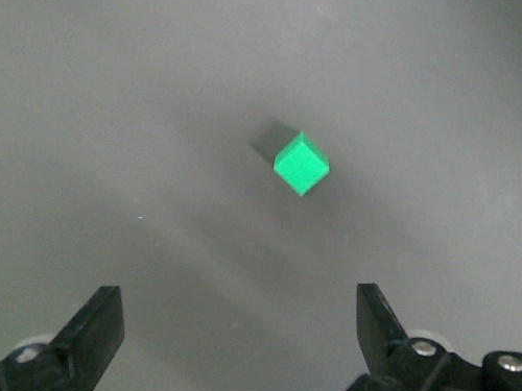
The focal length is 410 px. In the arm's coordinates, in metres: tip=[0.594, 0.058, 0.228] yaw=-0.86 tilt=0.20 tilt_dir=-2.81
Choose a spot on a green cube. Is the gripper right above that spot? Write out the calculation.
Green cube: pixel (301, 164)
Going straight down, the gripper lands at: (273, 158)
Error right in the image: about 0.025 m
Error up in the image: about 0.005 m
Image right, in the arm's axes = (cos(yaw), sin(yaw)) = (cos(-0.86), sin(-0.86)) = (0.652, -0.758)
Image up, in the arm's axes = (-sin(yaw), cos(yaw)) = (0.758, 0.652)
Move = error right * image right + error up * image up = 0.025 * (0.652, -0.758) + 0.005 * (0.758, 0.652) = (0.020, -0.016) m
Goal = tip + move = (0.594, 0.058) + (0.020, -0.016) = (0.614, 0.042) m
Distance to move = sqrt(0.020^2 + (-0.016)^2) = 0.026 m
Lined up (within 0.02 m)? 0.026 >= 0.02, so no
